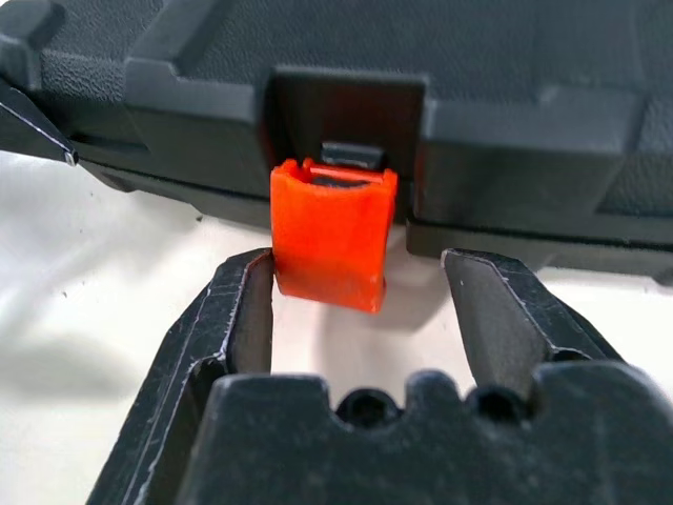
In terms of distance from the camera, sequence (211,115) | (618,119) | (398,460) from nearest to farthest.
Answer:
1. (398,460)
2. (618,119)
3. (211,115)

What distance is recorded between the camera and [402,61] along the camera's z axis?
8.7 cm

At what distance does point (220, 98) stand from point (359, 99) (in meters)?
0.032

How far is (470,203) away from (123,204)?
0.425 feet

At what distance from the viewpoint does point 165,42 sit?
10.1 centimetres

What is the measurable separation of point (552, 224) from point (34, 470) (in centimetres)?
15.2

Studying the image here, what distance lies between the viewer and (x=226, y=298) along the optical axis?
0.248 feet

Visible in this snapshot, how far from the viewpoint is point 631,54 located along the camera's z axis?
79mm

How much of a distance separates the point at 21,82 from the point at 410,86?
0.106m

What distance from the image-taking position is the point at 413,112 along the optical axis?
0.288ft

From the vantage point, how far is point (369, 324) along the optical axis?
4.85 inches

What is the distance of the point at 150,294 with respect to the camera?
0.455ft

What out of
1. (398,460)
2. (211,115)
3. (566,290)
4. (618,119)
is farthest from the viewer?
(566,290)

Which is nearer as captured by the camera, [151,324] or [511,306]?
[511,306]

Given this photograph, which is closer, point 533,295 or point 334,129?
point 533,295

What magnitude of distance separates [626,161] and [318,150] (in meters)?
0.064

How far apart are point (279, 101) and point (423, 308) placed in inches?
2.78

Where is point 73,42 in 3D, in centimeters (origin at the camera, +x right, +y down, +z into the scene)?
(-6.8, -5.4, 10.8)

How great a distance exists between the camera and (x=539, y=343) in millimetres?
67

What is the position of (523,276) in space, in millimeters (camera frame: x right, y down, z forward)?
(38, 5, 83)

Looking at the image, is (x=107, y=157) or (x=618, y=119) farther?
(x=107, y=157)

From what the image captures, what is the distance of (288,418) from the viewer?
5.6 cm

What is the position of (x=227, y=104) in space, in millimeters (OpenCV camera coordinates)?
(-24, -33, 94)
